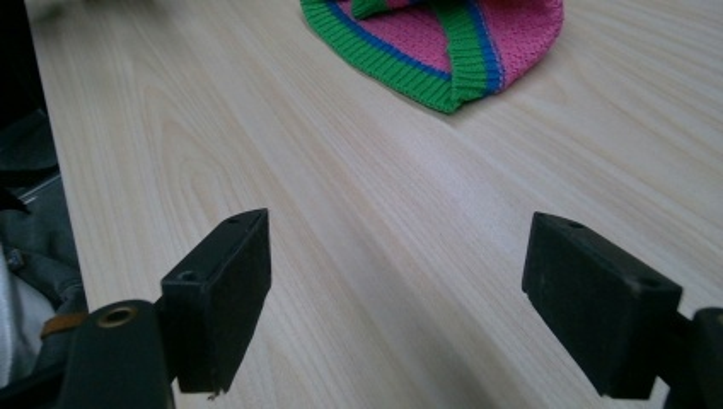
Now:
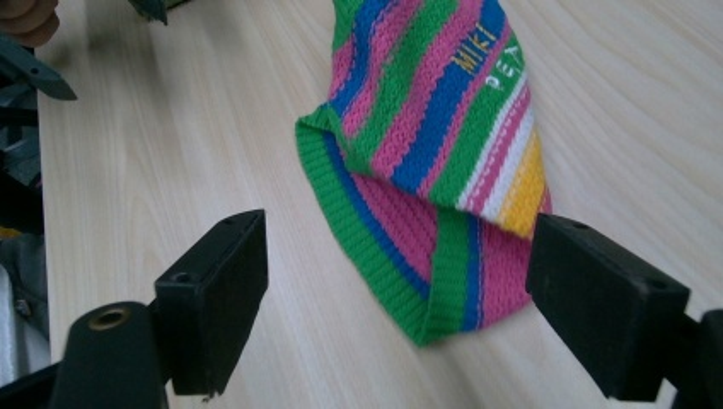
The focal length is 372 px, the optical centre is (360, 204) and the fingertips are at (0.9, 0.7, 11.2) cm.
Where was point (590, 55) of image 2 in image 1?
out of view
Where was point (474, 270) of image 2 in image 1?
[487, 45]
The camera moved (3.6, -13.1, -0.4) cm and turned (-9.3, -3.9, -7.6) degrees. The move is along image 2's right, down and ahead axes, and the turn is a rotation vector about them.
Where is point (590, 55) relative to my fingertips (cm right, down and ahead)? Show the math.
Same point in image 1: out of view, so can't triangulate
Depth ≈ 21.3 cm
Right of the camera = (x - centre x) * depth / focal length = (590 - 360) * 21.3 / 372 = 13.2 cm
Down from the camera = (y - centre y) * depth / focal length = (55 - 204) * 21.3 / 372 = -8.5 cm
From the fingertips = (right, down, depth) - fingertips = (13.2, -8.5, 21.3) - (0.9, 0.7, 11.2) = (12.3, -9.2, 10.1) cm
If I closed now, would that point be between the fingertips? no
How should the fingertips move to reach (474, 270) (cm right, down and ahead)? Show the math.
Same point in image 1: (487, 45)
Lens distortion: small
With the camera's turn undone = (487, 45) rotated by (9.3, 3.9, 7.6) degrees = (555, -16)
Disparity in y = -16 - 270 = -286 px
Pixels from centre = -16 - 204 = -220 px
Depth = (focal length * move down - pixels from centre * move ahead) / disparity = (372 * (-13.1) - (-220) * (-0.4)) / (-286) = (-4873.2 - 88) / (-286) = -4961.2 / (-286) = 17.3 cm
Right of the camera = (x - centre x) * depth / focal length = (474 - 360) * 17.3 / 372 = 5.3 cm
Down from the camera = (y - centre y) * depth / focal length = (270 - 204) * 17.3 / 372 = 3.1 cm
From the fingertips = (right, down, depth) - fingertips = (5.3, 3.1, 17.3) - (0.9, 0.7, 11.2) = (4.4, 2.4, 6.1) cm
If I closed now, would that point be between the fingertips? no
